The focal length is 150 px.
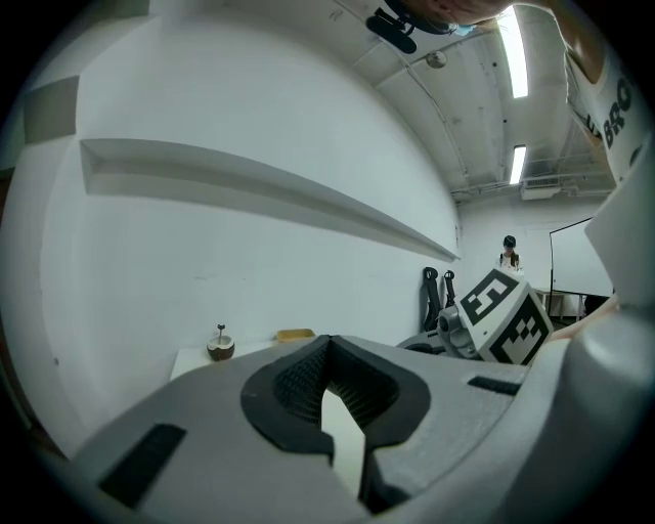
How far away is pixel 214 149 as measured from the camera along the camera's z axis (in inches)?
16.53

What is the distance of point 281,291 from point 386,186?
1.084 m

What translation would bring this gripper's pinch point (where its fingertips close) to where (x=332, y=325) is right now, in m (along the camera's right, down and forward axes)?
(0.007, 0.357, 0.811)

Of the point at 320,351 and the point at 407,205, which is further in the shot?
the point at 407,205

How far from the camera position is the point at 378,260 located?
125.0 centimetres

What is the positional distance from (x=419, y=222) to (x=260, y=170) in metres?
1.582

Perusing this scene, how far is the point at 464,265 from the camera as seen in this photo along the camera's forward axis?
12.371ft

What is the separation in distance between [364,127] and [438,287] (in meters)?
2.688

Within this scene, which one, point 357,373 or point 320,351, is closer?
point 357,373

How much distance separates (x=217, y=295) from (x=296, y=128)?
87.8 centimetres

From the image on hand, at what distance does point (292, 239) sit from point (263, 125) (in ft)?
1.881

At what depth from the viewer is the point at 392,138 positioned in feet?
4.375

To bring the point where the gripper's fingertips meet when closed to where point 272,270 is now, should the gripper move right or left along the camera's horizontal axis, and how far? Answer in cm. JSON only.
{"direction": "left", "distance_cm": 28.2}

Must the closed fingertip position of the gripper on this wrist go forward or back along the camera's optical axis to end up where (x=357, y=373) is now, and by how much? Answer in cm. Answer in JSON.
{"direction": "back", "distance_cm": 3.8}

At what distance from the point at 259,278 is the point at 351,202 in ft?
2.226

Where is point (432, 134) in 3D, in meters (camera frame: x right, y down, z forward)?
(1.740, -2.143, 1.887)

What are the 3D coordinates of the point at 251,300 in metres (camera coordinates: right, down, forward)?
(-0.356, 0.181, 0.644)

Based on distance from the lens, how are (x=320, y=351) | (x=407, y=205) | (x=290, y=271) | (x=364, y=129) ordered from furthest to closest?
(x=407, y=205)
(x=364, y=129)
(x=290, y=271)
(x=320, y=351)

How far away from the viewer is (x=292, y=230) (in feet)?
2.579

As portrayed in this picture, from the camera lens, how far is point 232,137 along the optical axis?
456mm

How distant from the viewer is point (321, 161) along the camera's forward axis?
0.730 meters

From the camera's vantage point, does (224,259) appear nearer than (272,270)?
Yes

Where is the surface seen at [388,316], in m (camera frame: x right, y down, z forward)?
(0.545, 0.524, 1.337)

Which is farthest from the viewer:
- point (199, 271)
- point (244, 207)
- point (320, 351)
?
point (244, 207)

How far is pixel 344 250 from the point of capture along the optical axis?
3.316 ft

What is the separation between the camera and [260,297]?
0.671 metres

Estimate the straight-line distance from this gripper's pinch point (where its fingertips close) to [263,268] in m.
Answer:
0.659
